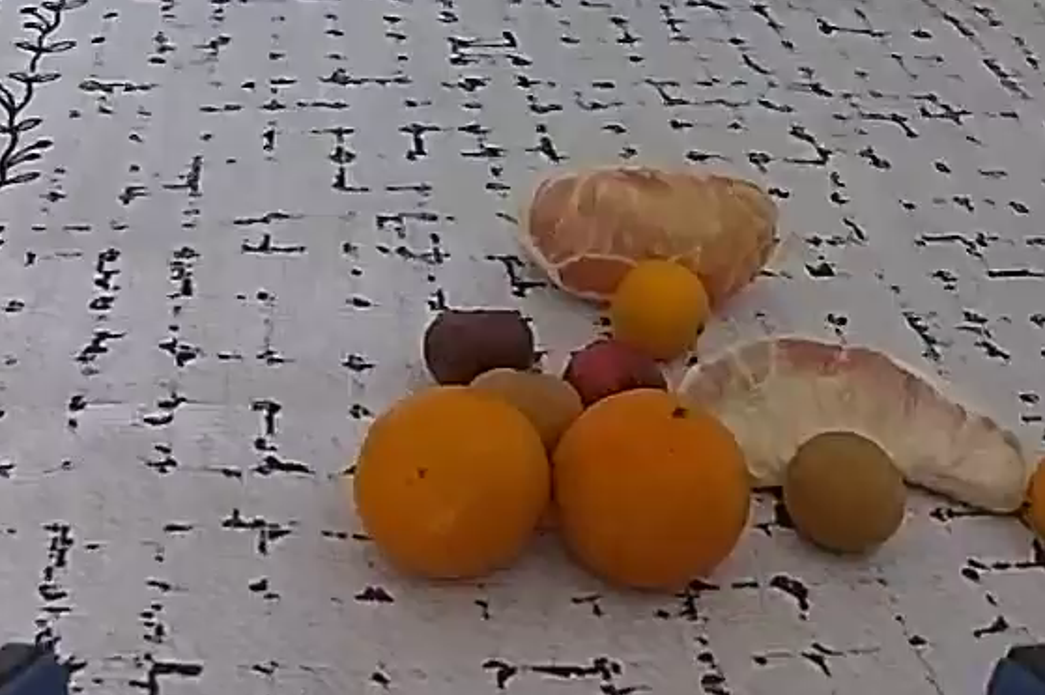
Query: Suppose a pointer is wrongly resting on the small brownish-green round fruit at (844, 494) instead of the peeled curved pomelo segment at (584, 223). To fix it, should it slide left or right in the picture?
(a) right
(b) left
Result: b
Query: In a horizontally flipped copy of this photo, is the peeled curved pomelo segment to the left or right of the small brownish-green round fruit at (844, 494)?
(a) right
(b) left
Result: a
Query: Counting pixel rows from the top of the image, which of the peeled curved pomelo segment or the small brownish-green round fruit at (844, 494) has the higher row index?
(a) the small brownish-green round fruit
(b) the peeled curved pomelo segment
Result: a
